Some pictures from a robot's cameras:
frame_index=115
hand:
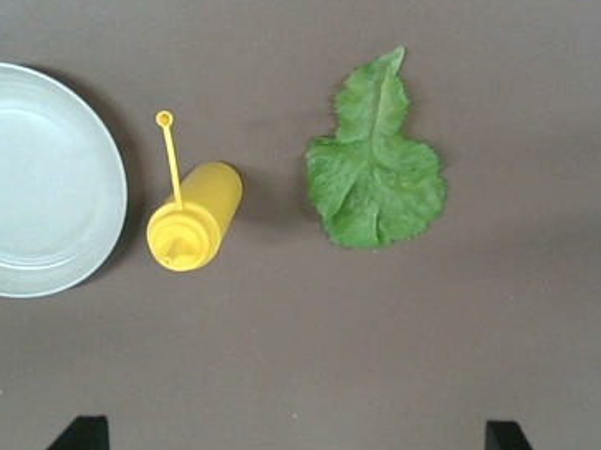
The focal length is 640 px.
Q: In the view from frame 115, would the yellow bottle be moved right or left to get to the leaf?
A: right
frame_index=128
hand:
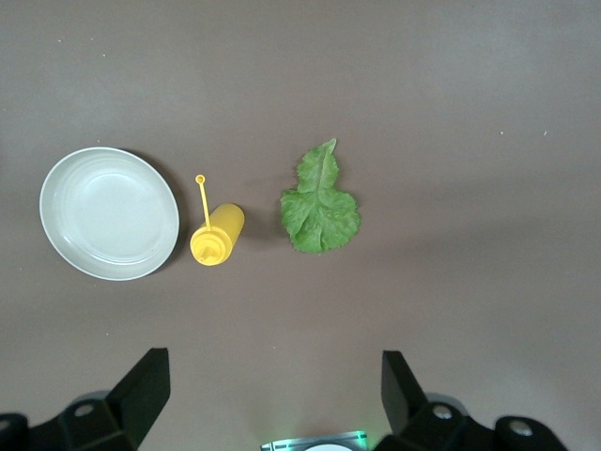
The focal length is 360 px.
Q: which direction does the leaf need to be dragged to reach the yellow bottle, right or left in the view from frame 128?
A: left
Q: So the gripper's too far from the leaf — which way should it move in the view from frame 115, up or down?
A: up
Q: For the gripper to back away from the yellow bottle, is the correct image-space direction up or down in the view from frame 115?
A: down
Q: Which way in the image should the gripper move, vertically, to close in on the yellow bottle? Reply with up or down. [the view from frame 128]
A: up
